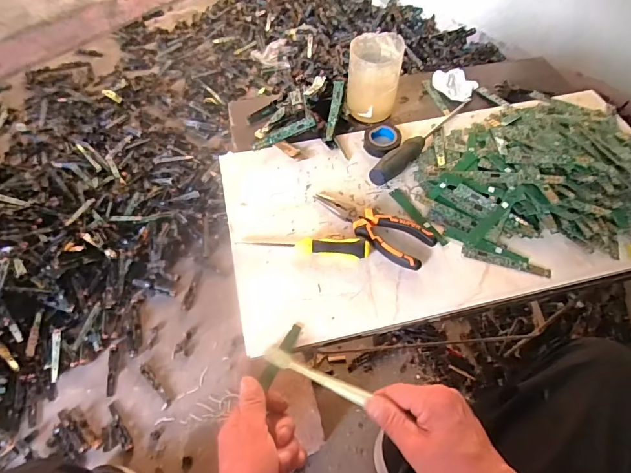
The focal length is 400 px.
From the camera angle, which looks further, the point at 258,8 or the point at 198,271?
the point at 258,8

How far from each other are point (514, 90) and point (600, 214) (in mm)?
249

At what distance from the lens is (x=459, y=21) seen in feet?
3.98

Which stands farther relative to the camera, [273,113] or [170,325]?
[170,325]

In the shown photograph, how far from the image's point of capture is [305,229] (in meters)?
0.49

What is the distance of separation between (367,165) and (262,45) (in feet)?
3.22

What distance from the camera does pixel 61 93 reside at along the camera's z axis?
1.20 metres

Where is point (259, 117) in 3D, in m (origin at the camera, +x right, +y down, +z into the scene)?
(-0.083, -0.177, 0.598)

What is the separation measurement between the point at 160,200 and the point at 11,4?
0.76m

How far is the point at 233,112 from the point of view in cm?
59.8

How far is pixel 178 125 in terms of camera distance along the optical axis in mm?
1198

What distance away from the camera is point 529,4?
3.497 ft

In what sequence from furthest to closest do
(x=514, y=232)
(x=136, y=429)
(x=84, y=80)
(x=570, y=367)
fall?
(x=84, y=80), (x=136, y=429), (x=514, y=232), (x=570, y=367)

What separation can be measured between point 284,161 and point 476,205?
253mm

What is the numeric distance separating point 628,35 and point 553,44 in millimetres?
167

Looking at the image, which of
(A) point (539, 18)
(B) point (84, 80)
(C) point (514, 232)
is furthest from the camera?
(B) point (84, 80)

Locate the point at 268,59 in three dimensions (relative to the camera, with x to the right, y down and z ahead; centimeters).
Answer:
(-15.3, -58.0, 130.9)

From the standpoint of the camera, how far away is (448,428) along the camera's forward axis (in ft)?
1.04

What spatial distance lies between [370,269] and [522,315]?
1.640 ft

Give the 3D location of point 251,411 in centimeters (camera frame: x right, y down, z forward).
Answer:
(-5.5, 15.3, 34.9)

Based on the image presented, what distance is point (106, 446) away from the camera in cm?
73.2

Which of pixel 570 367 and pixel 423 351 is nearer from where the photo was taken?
pixel 570 367

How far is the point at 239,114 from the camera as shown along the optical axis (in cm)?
59.7
